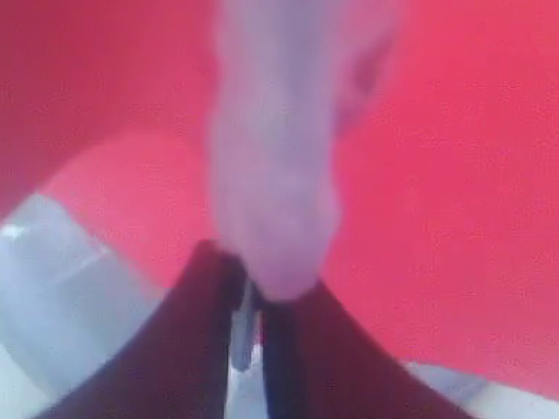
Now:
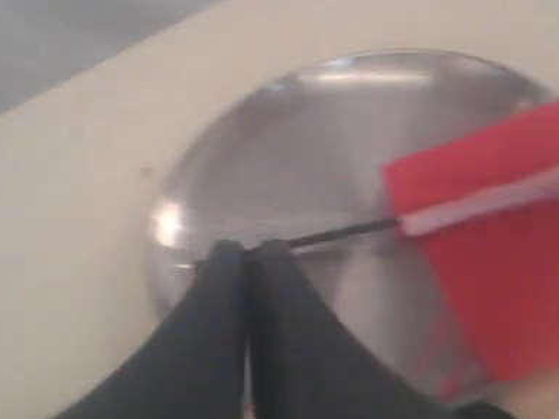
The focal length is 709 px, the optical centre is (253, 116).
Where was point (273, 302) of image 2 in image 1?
on the gripper
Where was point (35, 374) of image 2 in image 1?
out of view
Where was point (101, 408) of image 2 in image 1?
on the gripper
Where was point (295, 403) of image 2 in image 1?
on the gripper
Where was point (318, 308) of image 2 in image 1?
on the gripper
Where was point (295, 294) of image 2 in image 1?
on the gripper
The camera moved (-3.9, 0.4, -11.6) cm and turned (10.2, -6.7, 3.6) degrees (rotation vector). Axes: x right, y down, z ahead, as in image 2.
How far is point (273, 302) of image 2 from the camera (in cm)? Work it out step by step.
Same point in image 1: it moves with the camera, so can't triangulate
Depth ≈ 9.2 cm
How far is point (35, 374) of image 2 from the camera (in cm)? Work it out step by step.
Same point in image 1: out of view, so can't triangulate
Depth ≈ 41.6 cm
